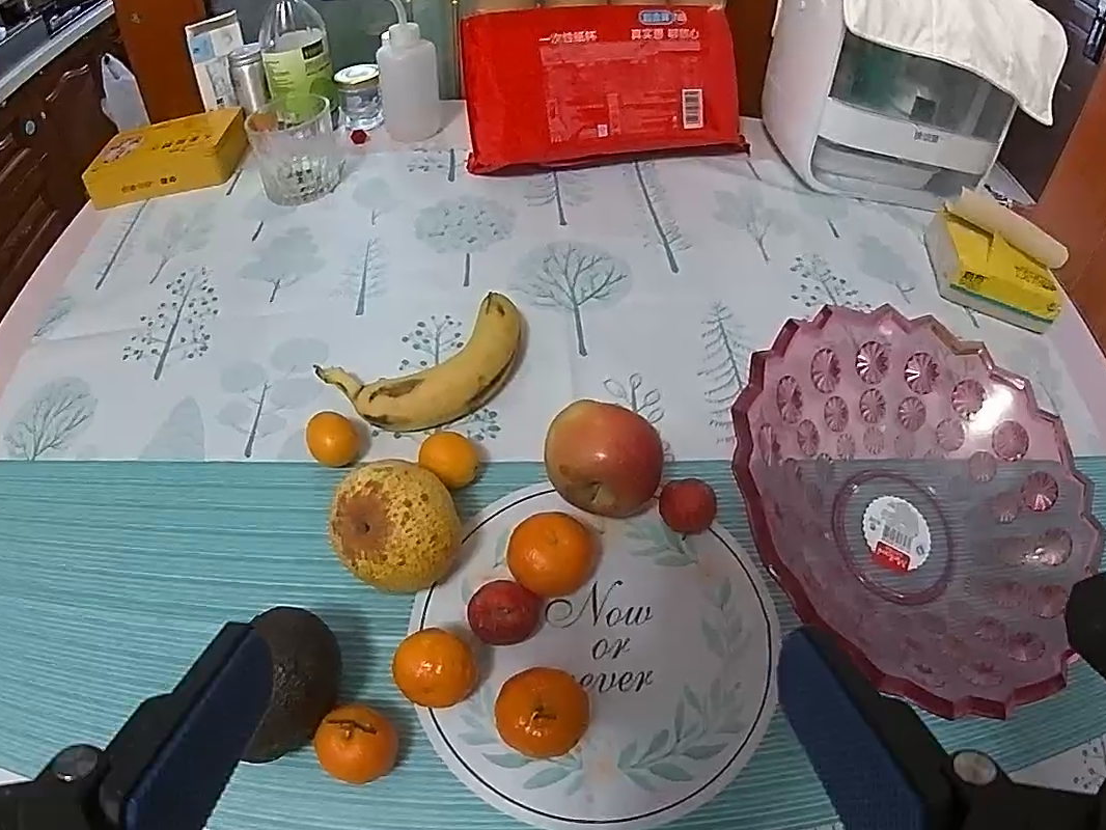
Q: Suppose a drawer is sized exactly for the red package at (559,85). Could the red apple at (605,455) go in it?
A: yes
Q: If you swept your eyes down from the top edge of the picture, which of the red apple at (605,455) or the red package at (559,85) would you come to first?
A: the red package
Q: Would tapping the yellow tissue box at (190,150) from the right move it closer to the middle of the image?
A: no
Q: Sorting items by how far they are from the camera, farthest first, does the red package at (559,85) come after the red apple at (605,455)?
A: no
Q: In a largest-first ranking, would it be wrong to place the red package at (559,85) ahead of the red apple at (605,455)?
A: no
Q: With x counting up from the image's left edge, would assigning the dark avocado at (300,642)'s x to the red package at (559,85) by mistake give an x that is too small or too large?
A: too small
